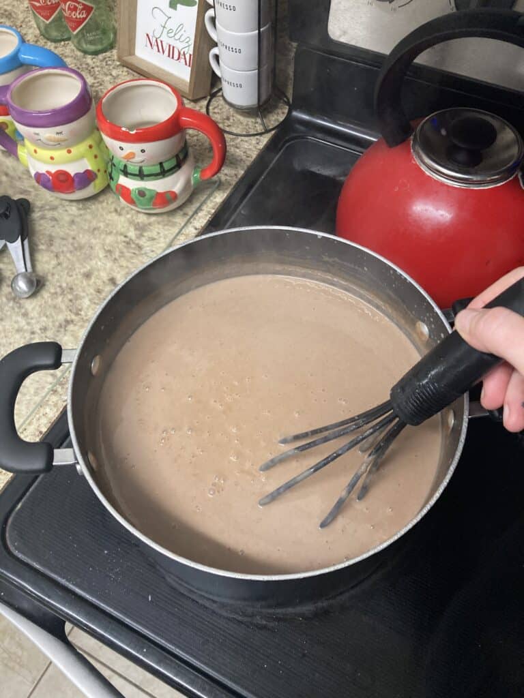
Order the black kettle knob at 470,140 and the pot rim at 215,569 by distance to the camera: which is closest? the pot rim
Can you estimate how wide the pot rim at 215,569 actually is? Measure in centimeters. 27 cm
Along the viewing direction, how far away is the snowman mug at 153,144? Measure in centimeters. 80 cm
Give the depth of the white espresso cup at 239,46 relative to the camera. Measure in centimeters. 86 cm
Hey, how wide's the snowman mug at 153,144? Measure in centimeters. 13 cm
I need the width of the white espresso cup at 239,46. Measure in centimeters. 7 cm
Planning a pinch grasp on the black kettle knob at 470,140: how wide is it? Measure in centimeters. 4 cm
